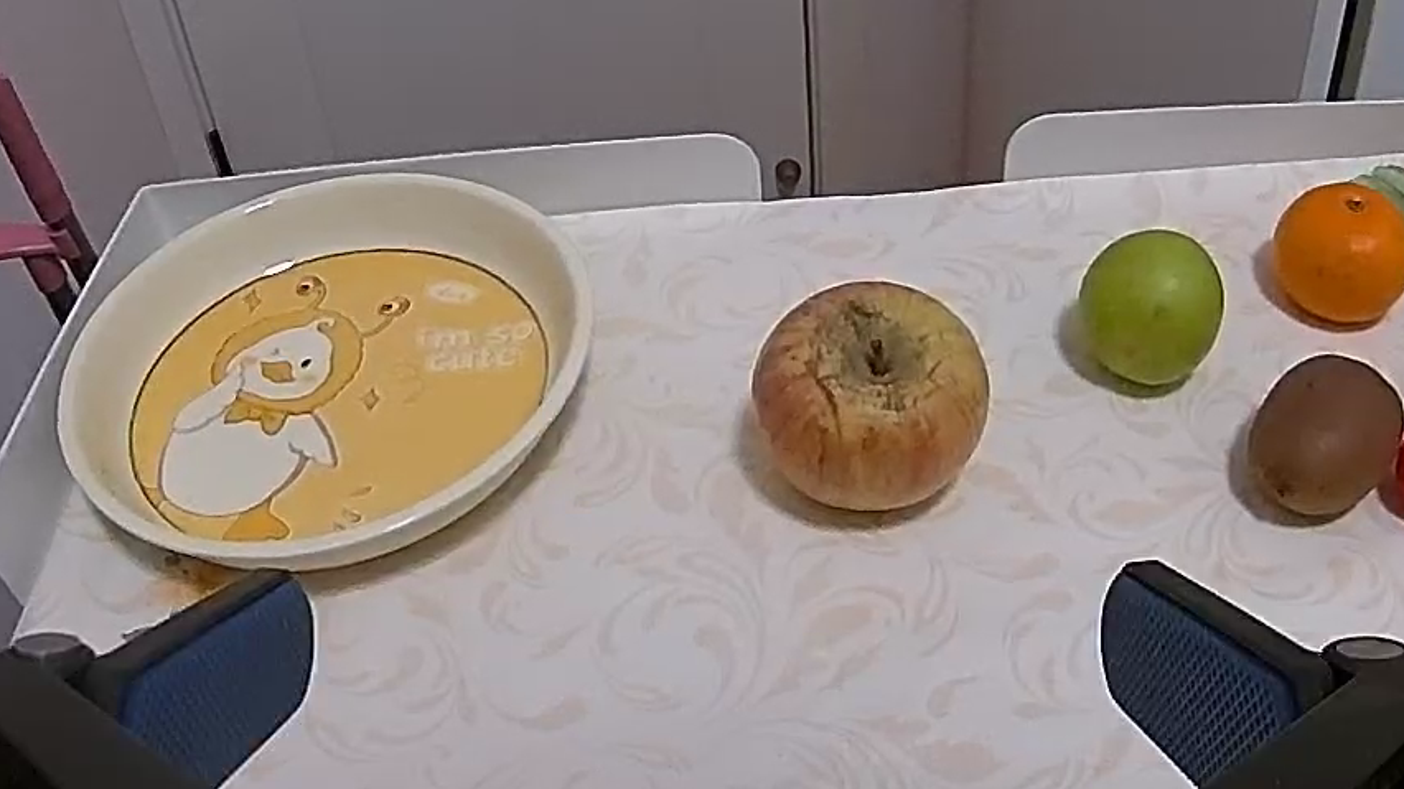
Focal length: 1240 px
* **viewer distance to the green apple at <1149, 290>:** 0.399 meters.
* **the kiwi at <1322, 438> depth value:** 0.357 meters.
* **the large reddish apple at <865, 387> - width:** 0.071 meters.
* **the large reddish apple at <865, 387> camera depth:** 0.358 meters.
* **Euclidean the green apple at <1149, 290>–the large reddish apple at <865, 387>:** 0.114 meters.
